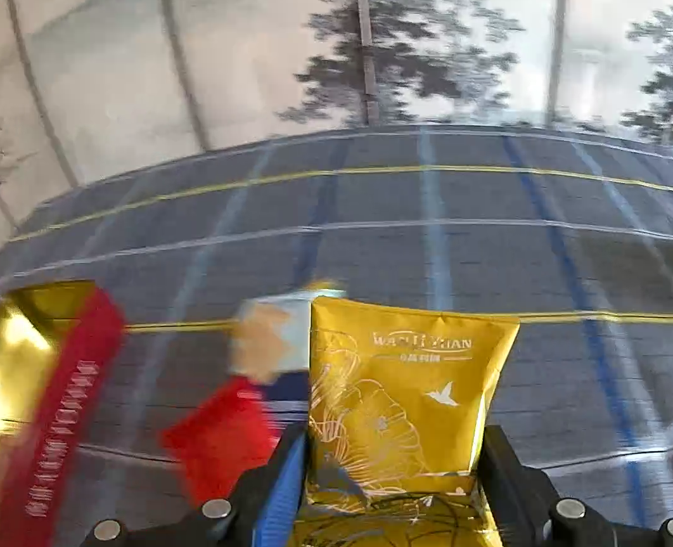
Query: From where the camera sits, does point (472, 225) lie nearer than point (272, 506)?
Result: No
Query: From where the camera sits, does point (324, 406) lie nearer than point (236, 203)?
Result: Yes
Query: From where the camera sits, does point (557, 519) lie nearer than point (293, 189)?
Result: Yes
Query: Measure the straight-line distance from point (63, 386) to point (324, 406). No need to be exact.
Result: 0.22 meters
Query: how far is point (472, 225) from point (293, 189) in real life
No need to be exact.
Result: 0.19 meters
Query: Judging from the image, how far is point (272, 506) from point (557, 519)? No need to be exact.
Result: 0.06 meters
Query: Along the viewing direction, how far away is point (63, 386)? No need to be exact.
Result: 0.21 meters
